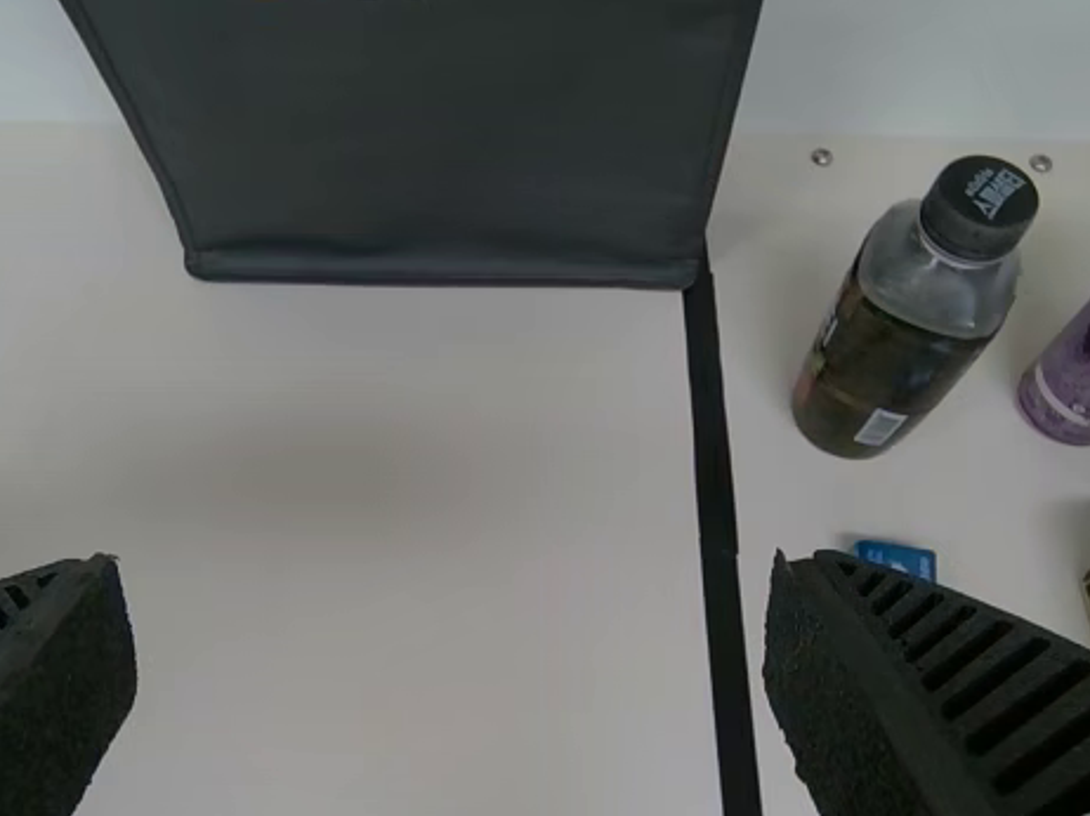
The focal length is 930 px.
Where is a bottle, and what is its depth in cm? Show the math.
Pixel: (930, 284)
Edges: (851, 273), (988, 342)
Apparent span = √((988 − 851)² + (342 − 273)²) = 153 px
Physical span ≈ 6.5 cm
Depth = focal length × physical span / apparent span = 930 × 6.5 / 153 = 39.5 cm
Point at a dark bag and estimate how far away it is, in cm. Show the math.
Pixel: (350, 119)
Edges: (128, 121), (730, 121)
Apparent span = 730 − 128 = 602 px
Physical span ≈ 29.0 cm
Depth = focal length × physical span / apparent span = 930 × 29.0 / 602 = 44.8 cm
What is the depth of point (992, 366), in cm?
52.5
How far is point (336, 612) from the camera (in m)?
0.457
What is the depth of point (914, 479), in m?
0.493
